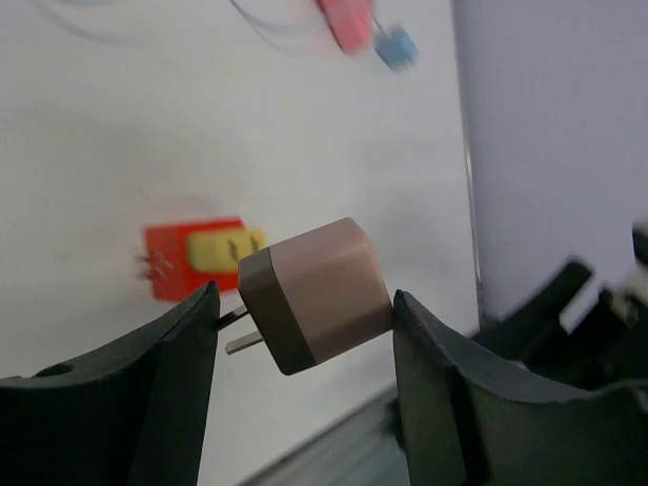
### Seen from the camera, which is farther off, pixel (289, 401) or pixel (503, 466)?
pixel (289, 401)

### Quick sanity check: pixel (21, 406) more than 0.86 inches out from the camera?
yes

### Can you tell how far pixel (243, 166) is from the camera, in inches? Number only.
16.0

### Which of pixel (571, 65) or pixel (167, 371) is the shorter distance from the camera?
pixel (167, 371)

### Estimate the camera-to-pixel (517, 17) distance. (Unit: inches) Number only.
29.0

